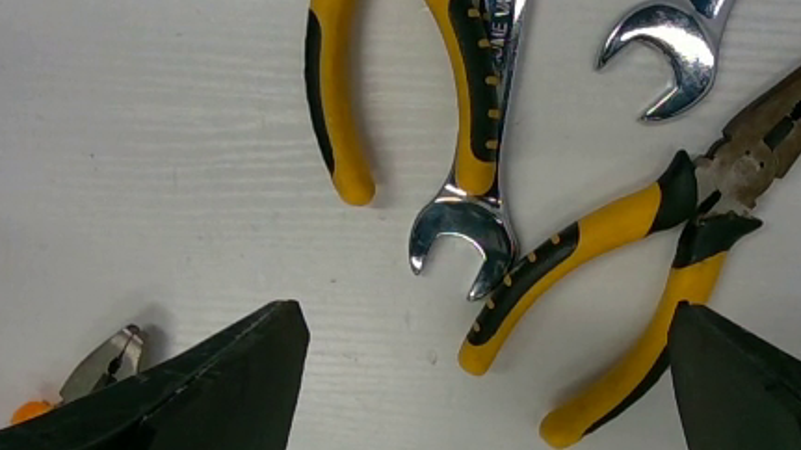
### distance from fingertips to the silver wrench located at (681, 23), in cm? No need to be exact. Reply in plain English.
Approximately 12 centimetres.

